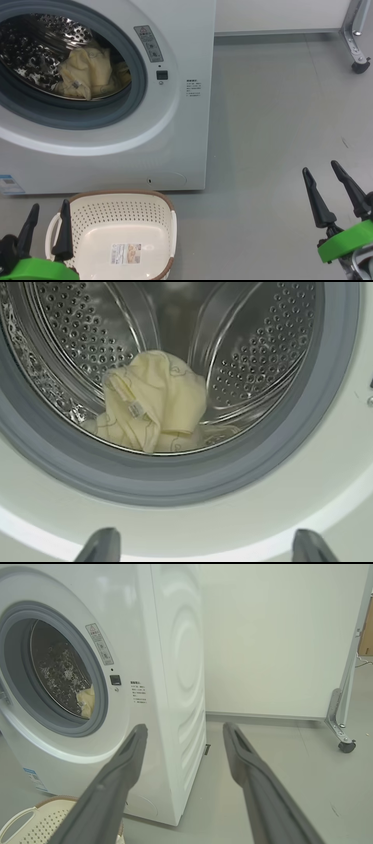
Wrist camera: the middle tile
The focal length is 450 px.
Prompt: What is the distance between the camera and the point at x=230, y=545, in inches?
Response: 17.0 in

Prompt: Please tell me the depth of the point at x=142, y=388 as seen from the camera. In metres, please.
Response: 0.481 m

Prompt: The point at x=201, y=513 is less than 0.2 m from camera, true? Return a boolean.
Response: false

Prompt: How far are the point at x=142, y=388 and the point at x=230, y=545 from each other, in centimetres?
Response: 18.7 cm

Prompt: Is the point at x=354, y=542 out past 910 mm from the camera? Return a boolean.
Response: false

